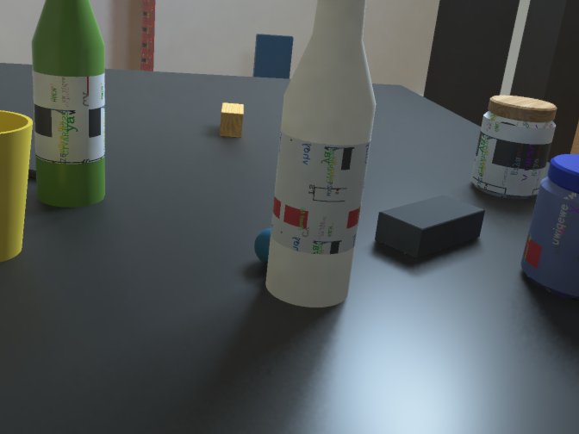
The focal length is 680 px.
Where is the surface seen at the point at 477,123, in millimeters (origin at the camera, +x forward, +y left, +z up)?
(2290, -627, 312)

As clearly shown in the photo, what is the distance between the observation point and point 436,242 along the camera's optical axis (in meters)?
0.574

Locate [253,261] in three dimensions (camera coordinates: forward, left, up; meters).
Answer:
(0.526, 0.028, -0.034)

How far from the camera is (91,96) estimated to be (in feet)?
1.865

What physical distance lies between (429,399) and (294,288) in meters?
0.123

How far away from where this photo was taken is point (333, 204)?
17.31 inches

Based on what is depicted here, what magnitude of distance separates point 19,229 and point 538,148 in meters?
0.519

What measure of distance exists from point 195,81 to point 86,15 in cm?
67.3

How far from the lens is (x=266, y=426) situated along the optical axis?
13.48 inches

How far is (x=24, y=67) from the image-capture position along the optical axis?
3.910ft

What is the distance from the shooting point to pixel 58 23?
21.31 inches

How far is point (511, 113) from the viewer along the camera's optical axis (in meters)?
0.713

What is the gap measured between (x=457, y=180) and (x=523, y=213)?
0.106m

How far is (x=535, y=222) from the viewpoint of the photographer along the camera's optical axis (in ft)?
1.745

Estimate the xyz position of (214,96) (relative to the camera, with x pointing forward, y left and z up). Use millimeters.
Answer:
(1106, 122, 197)

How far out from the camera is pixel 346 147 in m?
0.428

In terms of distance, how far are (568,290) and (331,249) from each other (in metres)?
0.192
